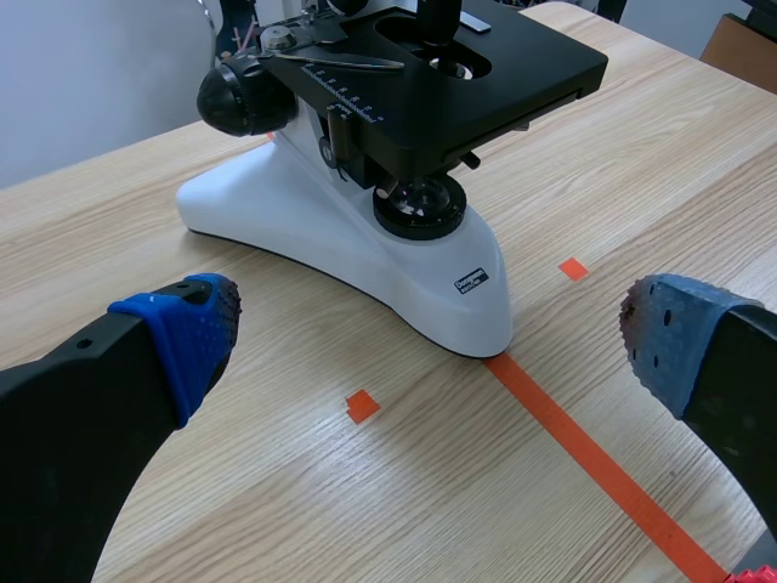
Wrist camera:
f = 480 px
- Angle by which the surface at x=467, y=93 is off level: 3 deg
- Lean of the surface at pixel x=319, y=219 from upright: 61 deg
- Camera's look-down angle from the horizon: 51 deg
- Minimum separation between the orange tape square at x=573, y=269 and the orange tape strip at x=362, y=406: 19.9 cm
